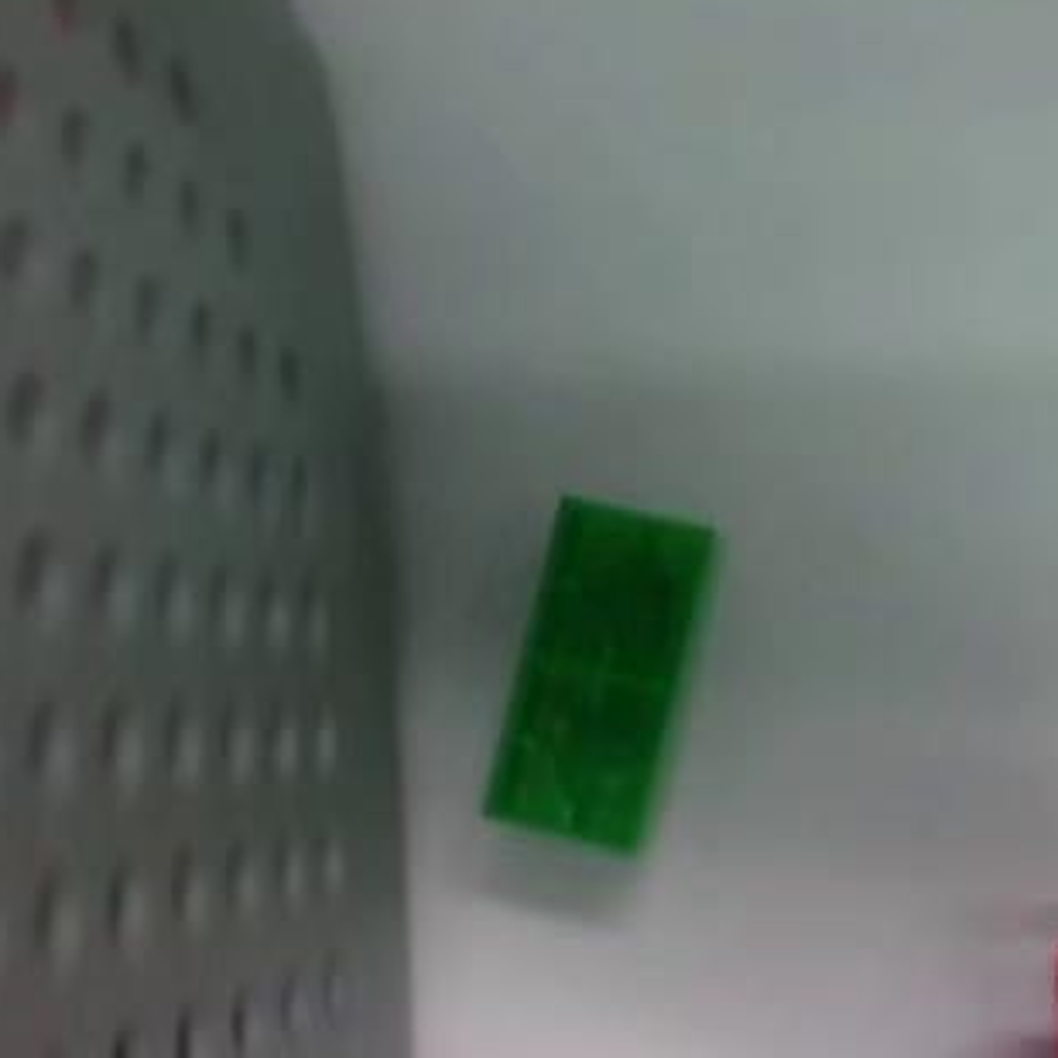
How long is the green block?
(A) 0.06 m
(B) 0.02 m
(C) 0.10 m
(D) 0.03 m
(D)
